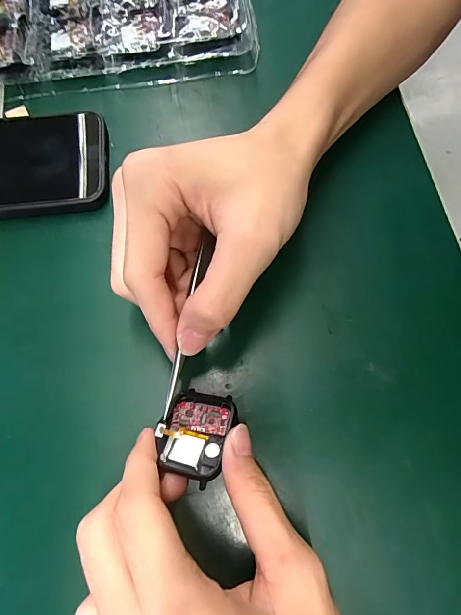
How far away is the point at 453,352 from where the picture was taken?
0.22 meters

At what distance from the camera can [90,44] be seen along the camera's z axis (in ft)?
0.95

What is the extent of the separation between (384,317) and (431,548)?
0.12m

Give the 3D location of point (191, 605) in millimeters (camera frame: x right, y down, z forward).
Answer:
(-13, 98, 117)

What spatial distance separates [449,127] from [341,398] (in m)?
1.36

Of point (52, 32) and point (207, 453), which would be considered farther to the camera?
point (52, 32)

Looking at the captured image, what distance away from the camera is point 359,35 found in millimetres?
236

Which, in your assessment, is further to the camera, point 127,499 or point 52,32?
point 52,32

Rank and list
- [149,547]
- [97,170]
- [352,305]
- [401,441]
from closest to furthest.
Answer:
[149,547], [401,441], [352,305], [97,170]

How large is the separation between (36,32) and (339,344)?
0.32 m

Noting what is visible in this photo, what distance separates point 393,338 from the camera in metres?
0.22

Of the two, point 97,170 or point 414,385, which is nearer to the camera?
point 414,385

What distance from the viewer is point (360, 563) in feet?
0.59

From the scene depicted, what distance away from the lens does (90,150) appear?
26.5cm

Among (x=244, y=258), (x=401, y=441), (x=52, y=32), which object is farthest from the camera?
(x=52, y=32)

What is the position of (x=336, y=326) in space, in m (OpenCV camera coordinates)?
(0.064, 0.013, 0.228)

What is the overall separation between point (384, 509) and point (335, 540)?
0.03 m

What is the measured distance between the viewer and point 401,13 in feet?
0.82

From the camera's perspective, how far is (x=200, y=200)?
0.18m

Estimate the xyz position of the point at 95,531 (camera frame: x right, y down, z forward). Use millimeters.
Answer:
(-56, 94, 150)

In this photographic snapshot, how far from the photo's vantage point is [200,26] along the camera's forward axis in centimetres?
29.1

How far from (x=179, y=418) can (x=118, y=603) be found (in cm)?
8.4

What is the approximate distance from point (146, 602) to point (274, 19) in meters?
0.41
